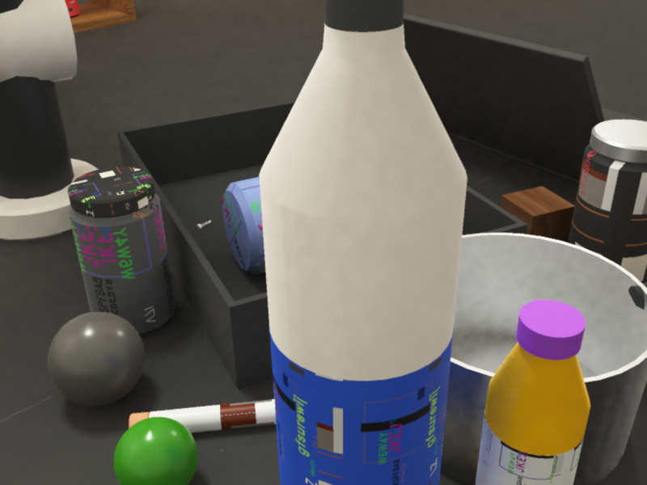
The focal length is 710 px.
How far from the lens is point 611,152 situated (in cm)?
57.8

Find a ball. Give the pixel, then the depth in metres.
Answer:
[96,358], 0.478 metres

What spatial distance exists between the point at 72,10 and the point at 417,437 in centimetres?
148.2

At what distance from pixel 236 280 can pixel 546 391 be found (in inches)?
14.57

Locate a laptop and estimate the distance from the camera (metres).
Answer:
(509, 94), 0.770 metres

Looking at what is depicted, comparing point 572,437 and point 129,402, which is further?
point 129,402

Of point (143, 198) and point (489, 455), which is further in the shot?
point (143, 198)

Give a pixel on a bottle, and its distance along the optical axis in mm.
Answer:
(537,402), 334 mm

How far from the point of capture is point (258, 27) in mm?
1524

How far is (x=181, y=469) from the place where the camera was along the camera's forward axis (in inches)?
16.55

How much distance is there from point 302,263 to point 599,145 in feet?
1.298

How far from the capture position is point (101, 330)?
48.7cm

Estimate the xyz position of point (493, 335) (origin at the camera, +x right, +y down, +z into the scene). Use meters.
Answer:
(0.138, 0.075, 0.572)

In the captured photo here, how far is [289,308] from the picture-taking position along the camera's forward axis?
0.300 meters

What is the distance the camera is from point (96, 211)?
1.716ft

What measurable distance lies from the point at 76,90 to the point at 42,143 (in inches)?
19.11

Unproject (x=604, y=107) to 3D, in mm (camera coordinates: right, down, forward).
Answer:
(417, -201, 1048)

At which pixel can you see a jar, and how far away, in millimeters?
[122,246], 537 millimeters

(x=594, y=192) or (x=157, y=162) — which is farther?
(x=157, y=162)

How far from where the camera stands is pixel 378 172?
263mm

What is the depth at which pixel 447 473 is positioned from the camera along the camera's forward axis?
0.450m
